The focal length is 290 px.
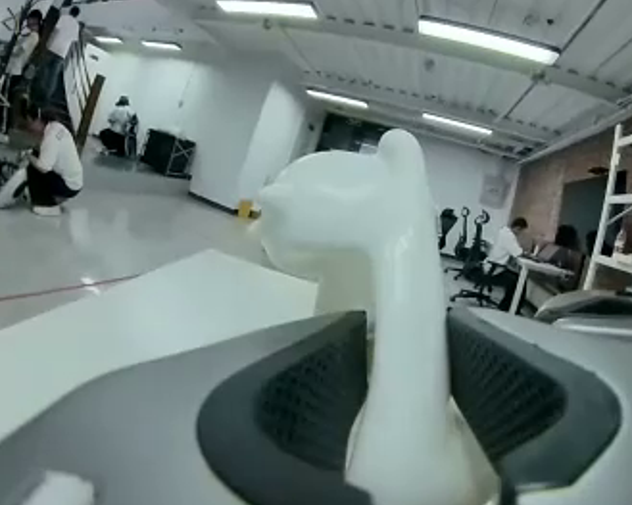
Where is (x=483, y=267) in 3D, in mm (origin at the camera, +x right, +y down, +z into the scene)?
(1915, 261, 3065)

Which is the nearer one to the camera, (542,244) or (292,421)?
(292,421)

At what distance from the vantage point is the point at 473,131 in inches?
146.93

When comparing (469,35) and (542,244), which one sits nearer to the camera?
(469,35)

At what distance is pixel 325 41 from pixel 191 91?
8.553 ft

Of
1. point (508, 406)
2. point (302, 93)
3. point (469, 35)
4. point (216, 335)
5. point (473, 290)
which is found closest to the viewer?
point (508, 406)

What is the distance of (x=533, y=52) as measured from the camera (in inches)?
56.00

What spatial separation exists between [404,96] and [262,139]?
2.337m

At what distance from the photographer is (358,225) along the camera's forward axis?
12.4cm

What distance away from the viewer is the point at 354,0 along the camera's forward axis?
213.4 cm

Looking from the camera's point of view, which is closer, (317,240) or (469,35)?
(317,240)

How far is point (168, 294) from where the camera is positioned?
1.915 feet

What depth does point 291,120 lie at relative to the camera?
470.3cm

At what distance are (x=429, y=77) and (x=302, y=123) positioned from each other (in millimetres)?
2517

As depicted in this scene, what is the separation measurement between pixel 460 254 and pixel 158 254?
389.8cm

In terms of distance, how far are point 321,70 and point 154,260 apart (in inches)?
142.37

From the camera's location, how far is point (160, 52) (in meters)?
4.559

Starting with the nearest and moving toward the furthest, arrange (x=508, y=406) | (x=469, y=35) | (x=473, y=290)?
1. (x=508, y=406)
2. (x=469, y=35)
3. (x=473, y=290)

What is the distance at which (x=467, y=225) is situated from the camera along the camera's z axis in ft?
13.591

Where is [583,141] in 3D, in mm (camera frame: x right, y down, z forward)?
(3279, -1258, 2396)

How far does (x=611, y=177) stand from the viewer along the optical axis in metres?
1.239

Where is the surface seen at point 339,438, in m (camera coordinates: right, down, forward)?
(0.005, 0.074, 0.113)

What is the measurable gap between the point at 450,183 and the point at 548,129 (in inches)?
71.86
